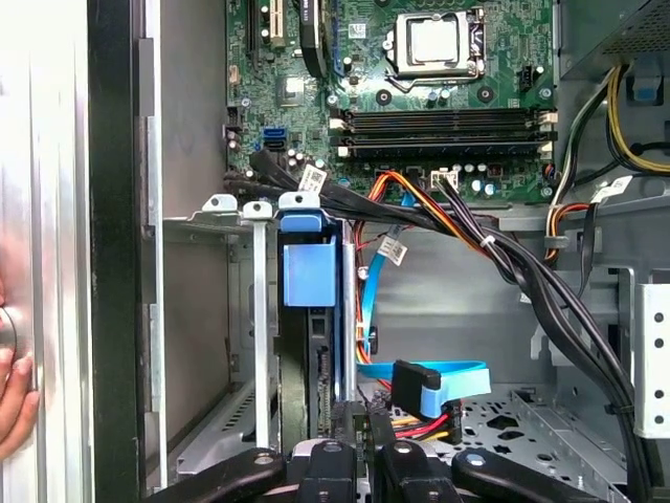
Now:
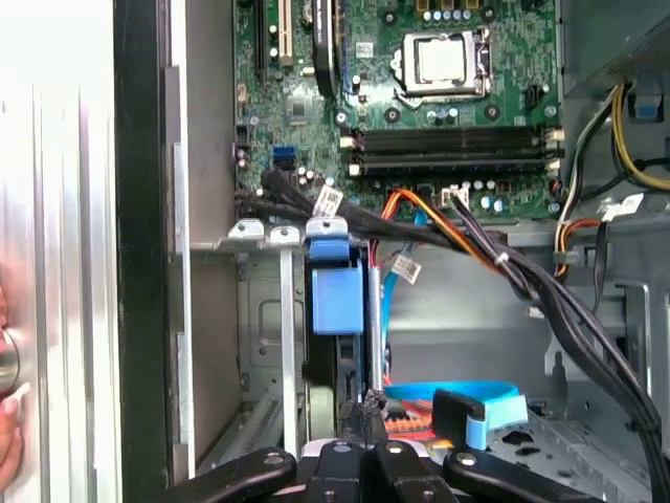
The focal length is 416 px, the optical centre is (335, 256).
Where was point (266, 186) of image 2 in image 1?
[254, 167]
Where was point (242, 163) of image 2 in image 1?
[233, 145]
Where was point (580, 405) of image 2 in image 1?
[568, 391]
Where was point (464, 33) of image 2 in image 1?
[458, 13]
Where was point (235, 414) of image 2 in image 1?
[222, 394]
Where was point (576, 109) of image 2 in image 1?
[572, 92]
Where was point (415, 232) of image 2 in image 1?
[400, 213]
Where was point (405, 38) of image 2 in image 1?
[398, 18]
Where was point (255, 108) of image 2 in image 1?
[247, 90]
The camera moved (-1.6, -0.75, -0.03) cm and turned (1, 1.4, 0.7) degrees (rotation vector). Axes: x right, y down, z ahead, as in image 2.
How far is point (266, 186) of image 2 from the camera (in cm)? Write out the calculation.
Match in image 1: (254, 167)
Lens distortion: small
With the camera's turn undone = (254, 167) rotated by (-1, -1.4, -0.7) degrees = (243, 175)
Shift in x = 243 - 266 = -23 px
Pixels from centre = 243 - 335 = -92 px
Depth = (focal length * move right - pixels from centre * move ahead) / shift = (416 * (-1.6) - (-92) * (-0.03)) / (-23) = (-665.6 - 2.76) / (-23) = -668.36 / (-23) = 29.1 cm
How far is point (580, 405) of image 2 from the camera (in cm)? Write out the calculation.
Match in image 1: (568, 391)
Lens distortion: small
With the camera's turn undone = (568, 391) rotated by (-1, -1.4, -0.7) degrees = (558, 394)
Shift in x = 558 - 580 = -22 px
Pixels from centre = 558 - 335 = 223 px
Depth = (focal length * move right - pixels from centre * move ahead) / shift = (416 * (-1.6) - 223 * (-0.03)) / (-22) = (-665.6 - (-6.69)) / (-22) = -658.91 / (-22) = 30.0 cm
